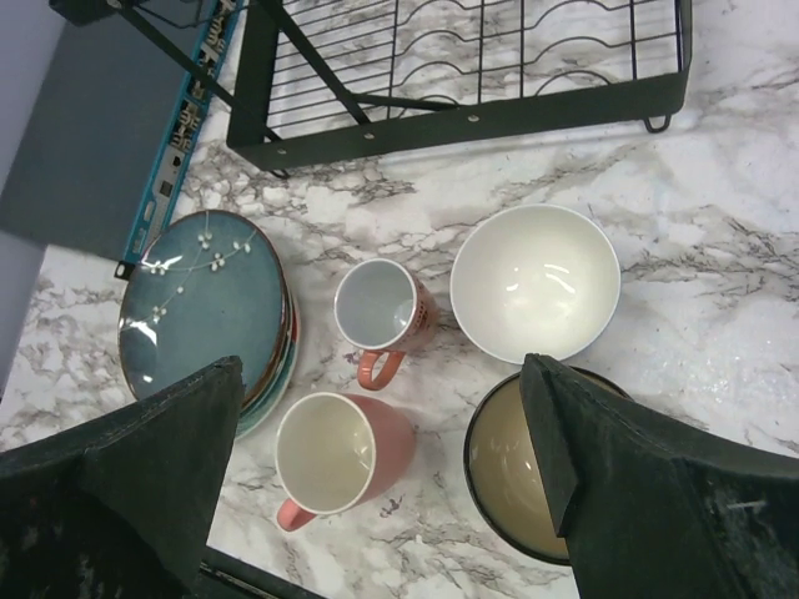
Q: Would packing the pink mug at pixel (345, 448) away shrink the tally of items right of the gripper in the camera's view?
A: no
Q: In a sideways sweep starting at the far right edge of the camera view, does the gripper line up with the pink mug at pixel (345, 448) before or after its current spot?
A: after
Q: After spinning the image a full circle, would the white bowl at pixel (537, 277) lie right or left of centre?
A: right
